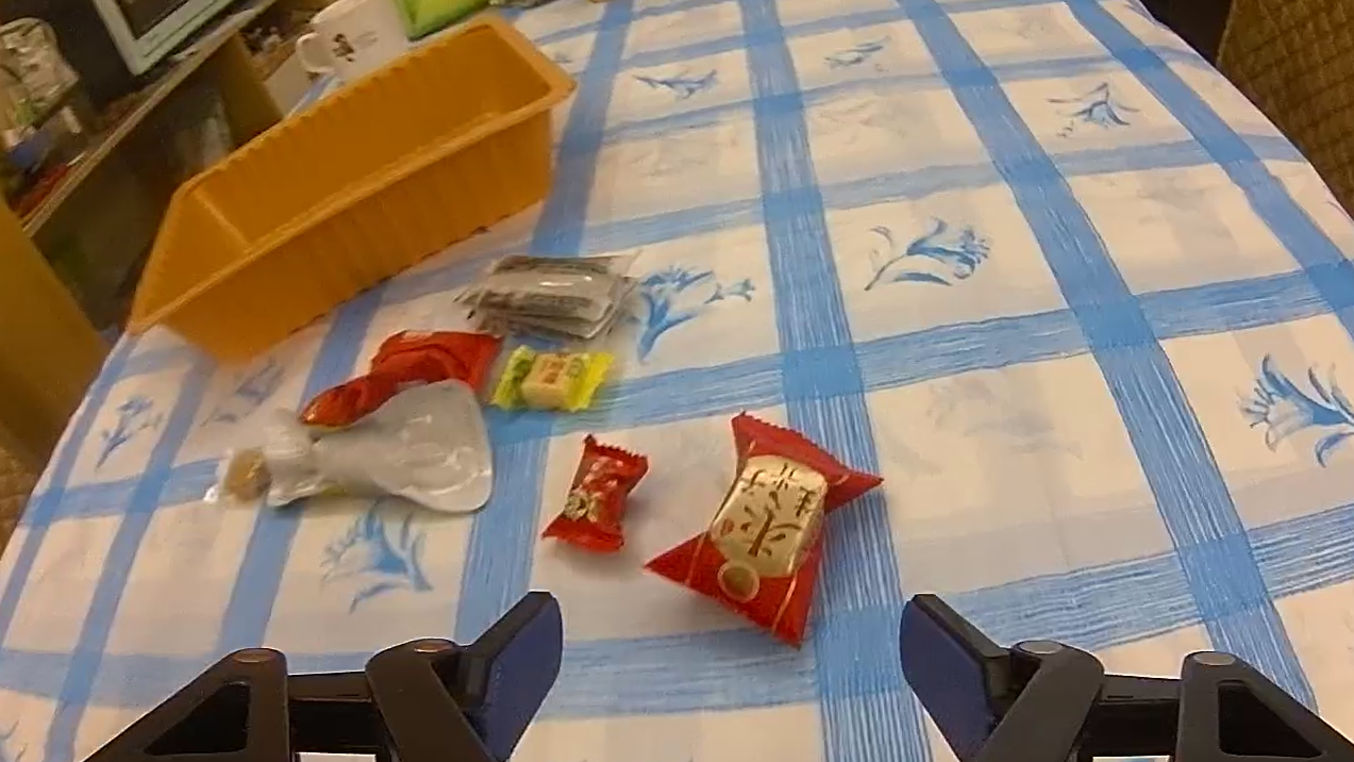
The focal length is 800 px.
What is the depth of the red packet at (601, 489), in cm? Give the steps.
Real size: about 3.6 cm
Opposite edges: (580, 546), (617, 447)
Size in the image = sqrt((617 - 580)^2 + (546 - 447)^2) = 106 px
Distance from the camera = focal length * real size / size in the image = 800 * 3.6 / 106 = 27.2 cm
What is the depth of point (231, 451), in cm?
34.4
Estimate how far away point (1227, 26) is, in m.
0.782
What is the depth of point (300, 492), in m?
0.300
